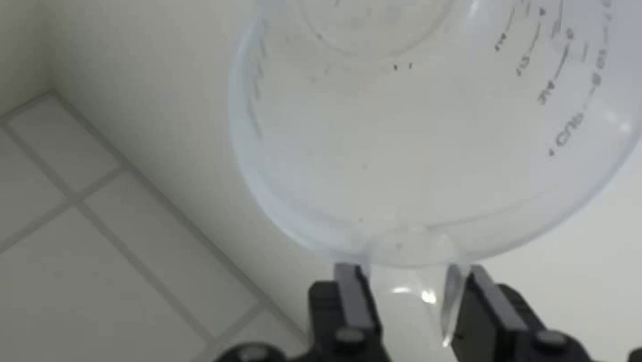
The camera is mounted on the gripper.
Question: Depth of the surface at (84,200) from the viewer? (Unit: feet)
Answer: about 4.5 ft

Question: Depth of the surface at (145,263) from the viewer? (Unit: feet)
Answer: about 4.4 ft

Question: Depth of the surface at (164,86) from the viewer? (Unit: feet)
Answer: about 3.6 ft

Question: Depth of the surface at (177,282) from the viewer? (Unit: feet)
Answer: about 4.4 ft

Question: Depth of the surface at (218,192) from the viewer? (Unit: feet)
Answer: about 3.9 ft

